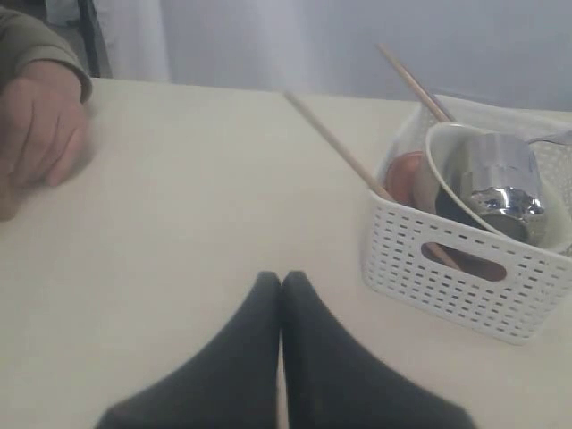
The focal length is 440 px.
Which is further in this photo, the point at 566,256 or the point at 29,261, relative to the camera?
the point at 29,261

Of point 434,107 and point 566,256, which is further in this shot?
point 434,107

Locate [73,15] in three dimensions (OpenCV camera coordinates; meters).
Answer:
(-0.470, -0.399, 0.991)

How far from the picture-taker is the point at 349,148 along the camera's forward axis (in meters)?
0.558

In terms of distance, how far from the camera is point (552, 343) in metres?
0.339

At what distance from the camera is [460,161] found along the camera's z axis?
348 mm

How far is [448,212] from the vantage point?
0.313 m

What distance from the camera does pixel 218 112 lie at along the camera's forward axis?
2.029 feet

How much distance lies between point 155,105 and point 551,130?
0.483 m

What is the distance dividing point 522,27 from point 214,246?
80.0 centimetres

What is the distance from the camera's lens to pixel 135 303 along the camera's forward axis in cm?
34.1

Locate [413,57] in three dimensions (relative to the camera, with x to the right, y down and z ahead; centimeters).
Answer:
(26.9, -28.7, 92.7)

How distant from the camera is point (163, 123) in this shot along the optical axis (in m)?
0.578

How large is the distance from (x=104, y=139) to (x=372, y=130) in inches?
13.63

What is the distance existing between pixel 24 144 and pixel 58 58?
0.132m

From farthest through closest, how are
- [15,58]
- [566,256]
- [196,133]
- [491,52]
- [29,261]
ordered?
[491,52]
[196,133]
[15,58]
[29,261]
[566,256]

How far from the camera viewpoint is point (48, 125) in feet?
1.387

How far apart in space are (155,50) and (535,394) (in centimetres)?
83.6

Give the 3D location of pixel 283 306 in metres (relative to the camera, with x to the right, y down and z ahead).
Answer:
(0.000, 0.024, 0.095)

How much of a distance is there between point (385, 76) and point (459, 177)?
2.193ft

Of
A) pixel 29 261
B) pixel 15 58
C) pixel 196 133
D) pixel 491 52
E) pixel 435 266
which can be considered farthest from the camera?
pixel 491 52

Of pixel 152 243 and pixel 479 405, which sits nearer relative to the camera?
pixel 479 405

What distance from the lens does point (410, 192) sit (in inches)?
14.35
